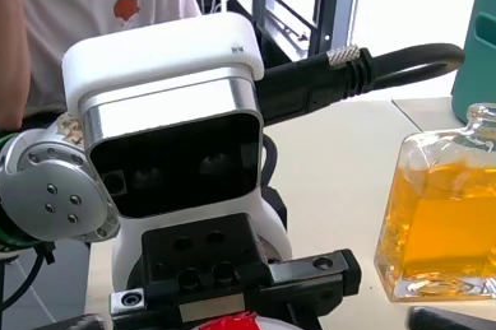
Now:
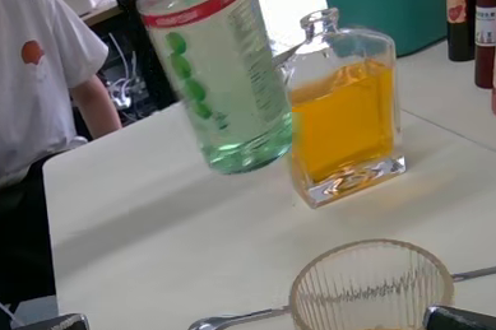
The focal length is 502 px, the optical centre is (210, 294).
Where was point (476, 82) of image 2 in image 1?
out of view
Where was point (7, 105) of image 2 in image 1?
[80, 31]
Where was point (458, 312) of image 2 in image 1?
on the gripper
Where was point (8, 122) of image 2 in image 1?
hidden
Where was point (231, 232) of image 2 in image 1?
hidden
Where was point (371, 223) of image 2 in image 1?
out of view
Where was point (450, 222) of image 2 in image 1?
out of view
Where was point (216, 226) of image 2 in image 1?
hidden
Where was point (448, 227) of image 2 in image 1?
out of view
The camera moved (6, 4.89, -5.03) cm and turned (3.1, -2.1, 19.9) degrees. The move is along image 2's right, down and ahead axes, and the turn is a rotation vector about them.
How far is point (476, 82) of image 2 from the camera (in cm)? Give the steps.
Match in image 1: out of view, so can't triangulate
Estimated depth ≈ 49.7 cm
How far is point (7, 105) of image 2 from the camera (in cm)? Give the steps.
Match in image 1: (80, 31)
Lens distortion: small
With the camera's turn undone = (80, 31) rotated by (-3.1, 2.1, -19.9) degrees = (28, 121)
Parallax in x = 28 - 7 = 21 px
Pixels from centre = 28 - 210 = -182 px
Depth = (focal length × move right - pixels from centre × move ahead) / parallax = (502 × 6 - (-182) × (-5.03)) / 21 = (3012 - 915.46) / 21 = 2096.54 / 21 = 99.8 cm
